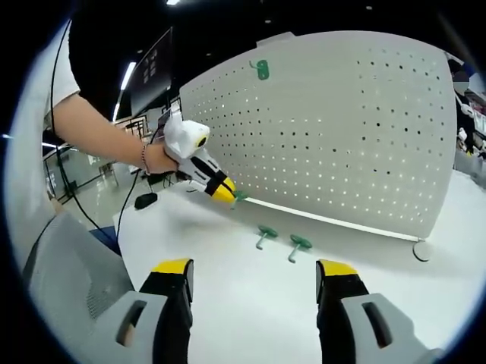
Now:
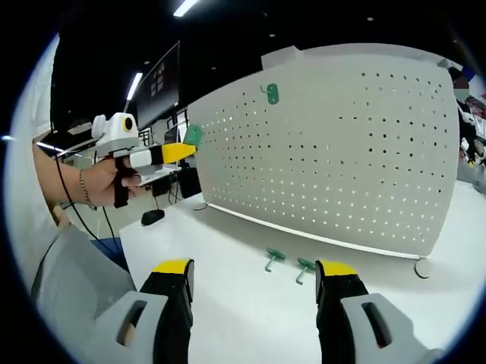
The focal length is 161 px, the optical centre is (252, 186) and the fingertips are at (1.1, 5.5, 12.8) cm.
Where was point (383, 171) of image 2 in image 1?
[380, 145]
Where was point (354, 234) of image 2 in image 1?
[349, 212]
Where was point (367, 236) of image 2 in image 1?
[362, 214]
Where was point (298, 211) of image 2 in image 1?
[290, 188]
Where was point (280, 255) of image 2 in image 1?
[272, 233]
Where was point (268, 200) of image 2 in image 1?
[260, 177]
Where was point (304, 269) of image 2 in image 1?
[297, 247]
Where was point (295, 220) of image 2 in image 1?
[287, 197]
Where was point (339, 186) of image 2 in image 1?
[333, 160]
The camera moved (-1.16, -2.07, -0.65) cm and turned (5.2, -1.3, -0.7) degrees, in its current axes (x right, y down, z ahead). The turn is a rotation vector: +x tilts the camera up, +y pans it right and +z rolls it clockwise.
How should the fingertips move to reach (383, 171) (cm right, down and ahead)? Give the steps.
Same point in image 1: (380, 145)
Lens distortion: too large to triangulate
Estimated depth ≈ 20.2 cm
Right of the camera ≈ 21.8 cm
Down from the camera ≈ -2.5 cm
From the fingertips = (right, down, depth) − fingertips = (21.8, -2.5, 20.2) − (1.1, 5.5, 12.8) = (20.7, -8.0, 7.4) cm
Between the fingers? no
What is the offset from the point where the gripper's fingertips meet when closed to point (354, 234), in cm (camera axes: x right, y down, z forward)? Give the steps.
Same point in image 1: (349, 212)
Lens distortion: too large to triangulate
Estimated depth ≈ 26.8 cm
Right of the camera ≈ 20.7 cm
Down from the camera ≈ 9.8 cm
From the fingertips = (right, down, depth) − fingertips = (20.7, 9.8, 26.8) − (1.1, 5.5, 12.8) = (19.6, 4.3, 14.0) cm
Between the fingers? no
